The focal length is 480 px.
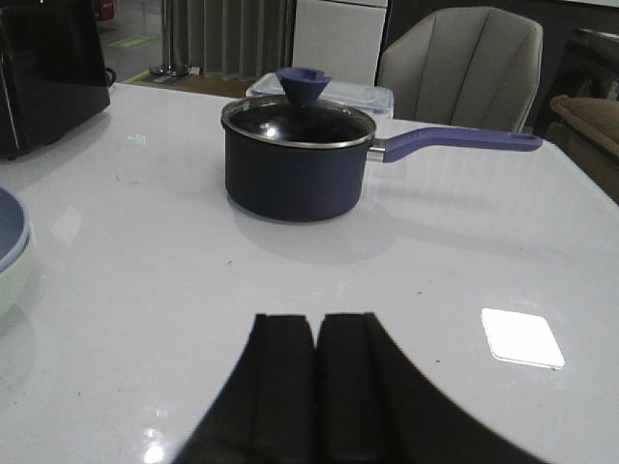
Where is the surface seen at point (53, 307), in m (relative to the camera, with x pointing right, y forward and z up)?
(-0.191, 0.364, -0.066)

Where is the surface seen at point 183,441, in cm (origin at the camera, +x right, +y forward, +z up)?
(-7.1, 27.7, -12.7)

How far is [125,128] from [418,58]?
1117 mm

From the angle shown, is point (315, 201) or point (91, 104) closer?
point (315, 201)

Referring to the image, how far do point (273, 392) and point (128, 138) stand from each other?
25.96 inches

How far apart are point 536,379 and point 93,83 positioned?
2.163ft

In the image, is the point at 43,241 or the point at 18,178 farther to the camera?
the point at 18,178

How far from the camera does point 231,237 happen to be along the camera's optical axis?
1.576 feet

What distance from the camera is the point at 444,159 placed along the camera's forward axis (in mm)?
743

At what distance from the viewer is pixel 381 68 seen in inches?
60.93

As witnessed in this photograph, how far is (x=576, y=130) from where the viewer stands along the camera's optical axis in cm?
149.8

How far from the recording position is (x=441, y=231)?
537mm

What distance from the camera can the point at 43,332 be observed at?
0.342 meters

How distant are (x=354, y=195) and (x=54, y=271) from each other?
31.2 cm

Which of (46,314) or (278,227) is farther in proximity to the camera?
(278,227)

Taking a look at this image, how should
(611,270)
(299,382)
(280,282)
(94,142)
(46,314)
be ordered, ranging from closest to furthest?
(299,382) → (46,314) → (280,282) → (611,270) → (94,142)

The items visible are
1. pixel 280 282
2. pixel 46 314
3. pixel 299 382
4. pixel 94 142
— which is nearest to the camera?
pixel 299 382

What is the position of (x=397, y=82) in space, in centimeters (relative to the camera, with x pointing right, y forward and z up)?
(29.9, 155.9, 45.1)

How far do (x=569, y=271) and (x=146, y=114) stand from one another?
2.106 feet

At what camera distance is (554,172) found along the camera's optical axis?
0.740m

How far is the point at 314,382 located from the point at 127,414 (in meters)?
0.245

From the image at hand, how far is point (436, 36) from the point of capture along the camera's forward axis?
1.544 meters

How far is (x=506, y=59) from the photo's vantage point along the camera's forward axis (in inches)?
56.32
